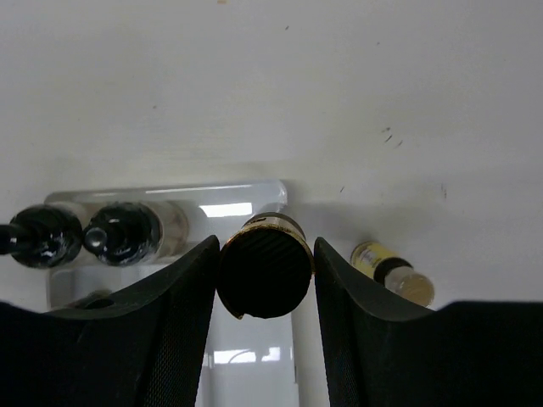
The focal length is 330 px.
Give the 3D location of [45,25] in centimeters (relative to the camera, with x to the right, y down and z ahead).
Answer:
(-29.0, -21.8, 40.8)

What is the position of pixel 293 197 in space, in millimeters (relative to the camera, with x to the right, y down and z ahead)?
(17, -4, 392)

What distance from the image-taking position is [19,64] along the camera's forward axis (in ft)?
1.338

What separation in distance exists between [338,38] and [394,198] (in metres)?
0.202

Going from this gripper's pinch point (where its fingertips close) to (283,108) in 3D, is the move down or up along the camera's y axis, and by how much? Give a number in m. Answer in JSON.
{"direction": "up", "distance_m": 0.128}

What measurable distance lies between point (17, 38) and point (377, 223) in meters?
0.495

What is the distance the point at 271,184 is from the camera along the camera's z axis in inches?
15.39

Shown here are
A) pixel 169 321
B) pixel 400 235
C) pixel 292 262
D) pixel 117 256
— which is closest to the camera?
pixel 169 321

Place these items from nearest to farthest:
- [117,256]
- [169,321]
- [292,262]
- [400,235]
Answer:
[169,321]
[292,262]
[117,256]
[400,235]

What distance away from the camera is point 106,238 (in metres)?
0.254

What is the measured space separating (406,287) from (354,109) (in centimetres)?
23.0

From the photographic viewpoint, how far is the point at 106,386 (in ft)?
0.193

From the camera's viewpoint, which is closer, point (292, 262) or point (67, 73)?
point (292, 262)

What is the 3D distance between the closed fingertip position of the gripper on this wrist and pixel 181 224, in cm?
24.8

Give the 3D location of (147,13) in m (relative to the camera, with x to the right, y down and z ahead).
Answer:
(-0.162, -0.230, 0.404)

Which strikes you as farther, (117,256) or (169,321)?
(117,256)

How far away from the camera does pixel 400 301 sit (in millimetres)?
78

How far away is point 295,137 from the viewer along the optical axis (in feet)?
1.290

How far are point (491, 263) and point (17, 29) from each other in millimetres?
638

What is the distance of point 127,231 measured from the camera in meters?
0.276

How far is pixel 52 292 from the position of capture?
14.24 inches

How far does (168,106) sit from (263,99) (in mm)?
115

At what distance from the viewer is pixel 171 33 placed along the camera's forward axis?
0.402 m

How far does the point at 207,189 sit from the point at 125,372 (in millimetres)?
339

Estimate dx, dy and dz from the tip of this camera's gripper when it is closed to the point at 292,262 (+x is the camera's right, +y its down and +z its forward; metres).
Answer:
(0.011, 0.005, -0.017)

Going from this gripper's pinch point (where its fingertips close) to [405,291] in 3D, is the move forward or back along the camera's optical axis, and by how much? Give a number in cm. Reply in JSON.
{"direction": "forward", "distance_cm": 8.7}

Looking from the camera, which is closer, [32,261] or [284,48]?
[32,261]
